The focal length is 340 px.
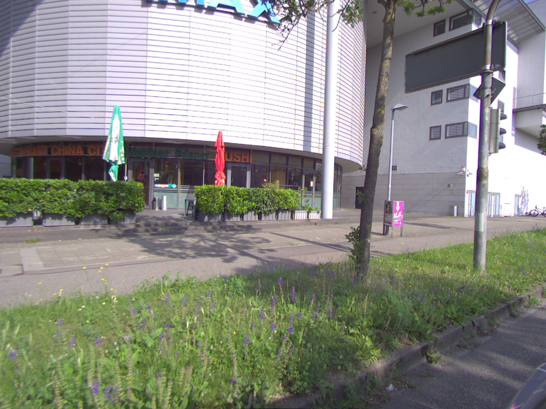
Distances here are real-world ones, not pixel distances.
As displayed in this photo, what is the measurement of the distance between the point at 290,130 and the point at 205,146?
456 cm

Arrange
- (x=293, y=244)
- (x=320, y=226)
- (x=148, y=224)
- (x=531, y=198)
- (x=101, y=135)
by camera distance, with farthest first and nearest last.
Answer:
(x=531, y=198) → (x=101, y=135) → (x=320, y=226) → (x=148, y=224) → (x=293, y=244)

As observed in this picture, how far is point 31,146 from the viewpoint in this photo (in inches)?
724

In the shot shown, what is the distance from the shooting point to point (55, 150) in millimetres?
17755

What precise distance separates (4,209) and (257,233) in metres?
6.85

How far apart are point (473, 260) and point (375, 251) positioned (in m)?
2.40

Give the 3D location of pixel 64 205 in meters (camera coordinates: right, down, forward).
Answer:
(-5.92, 0.02, 9.64)

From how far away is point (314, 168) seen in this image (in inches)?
842

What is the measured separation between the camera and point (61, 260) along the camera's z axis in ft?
20.9

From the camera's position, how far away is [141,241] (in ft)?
29.1

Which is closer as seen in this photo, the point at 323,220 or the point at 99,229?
the point at 99,229

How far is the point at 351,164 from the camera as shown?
25773 millimetres

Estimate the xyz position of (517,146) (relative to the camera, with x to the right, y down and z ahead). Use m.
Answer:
(23.96, -5.49, 33.02)

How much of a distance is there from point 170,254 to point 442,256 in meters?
5.84

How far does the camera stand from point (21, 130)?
54.8ft

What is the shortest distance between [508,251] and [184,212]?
1139 cm

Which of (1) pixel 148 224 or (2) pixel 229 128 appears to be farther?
(2) pixel 229 128

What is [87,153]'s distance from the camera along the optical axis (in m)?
17.4

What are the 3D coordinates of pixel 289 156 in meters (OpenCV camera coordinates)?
(0.94, -2.68, 19.82)

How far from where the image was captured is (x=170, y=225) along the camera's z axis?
11.8m

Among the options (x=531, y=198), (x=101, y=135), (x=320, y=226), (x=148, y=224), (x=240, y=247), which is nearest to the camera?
(x=240, y=247)

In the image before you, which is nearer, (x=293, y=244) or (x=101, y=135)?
(x=293, y=244)

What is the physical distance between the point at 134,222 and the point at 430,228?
1206cm
